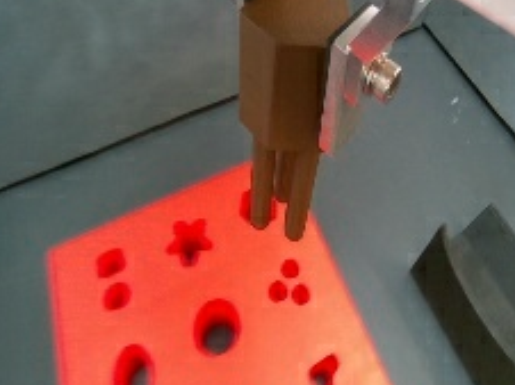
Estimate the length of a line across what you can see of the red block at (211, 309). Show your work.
True size ≈ 24.9 cm
Endpoints: (53, 309), (354, 309)
Apparent size = 354 − 53 = 301 px
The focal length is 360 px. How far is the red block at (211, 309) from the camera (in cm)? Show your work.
Depth = focal length × true size / apparent size = 360 × 24.9 / 301 = 29.8 cm
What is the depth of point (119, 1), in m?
0.41
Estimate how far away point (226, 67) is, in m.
0.46
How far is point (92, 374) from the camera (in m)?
0.27
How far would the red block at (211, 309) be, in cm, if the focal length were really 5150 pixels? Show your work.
Depth = focal length × true size / apparent size = 5150 × 24.9 / 301 = 426.0 cm
